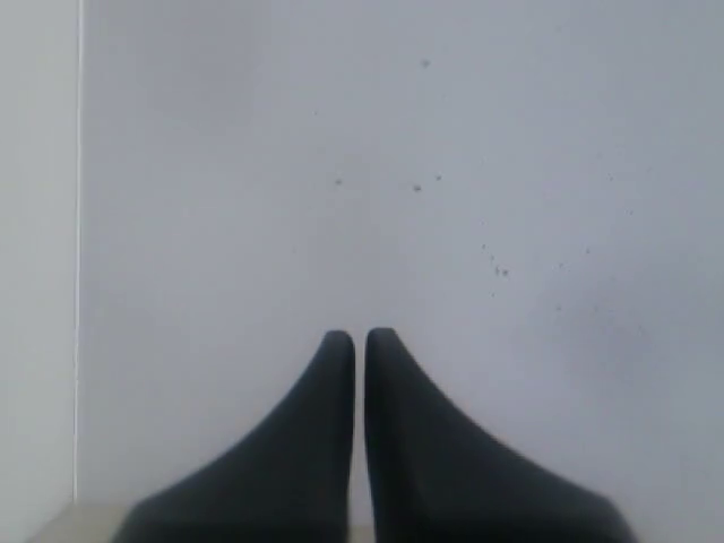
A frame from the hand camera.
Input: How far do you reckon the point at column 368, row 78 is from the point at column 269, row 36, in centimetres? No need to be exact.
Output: 12 cm
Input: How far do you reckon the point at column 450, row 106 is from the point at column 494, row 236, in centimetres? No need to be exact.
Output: 15 cm
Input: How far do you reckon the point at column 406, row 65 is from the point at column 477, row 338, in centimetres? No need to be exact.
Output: 32 cm
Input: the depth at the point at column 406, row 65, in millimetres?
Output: 615 mm
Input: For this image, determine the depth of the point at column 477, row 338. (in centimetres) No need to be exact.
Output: 64 cm
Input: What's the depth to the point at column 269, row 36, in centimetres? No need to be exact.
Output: 62 cm
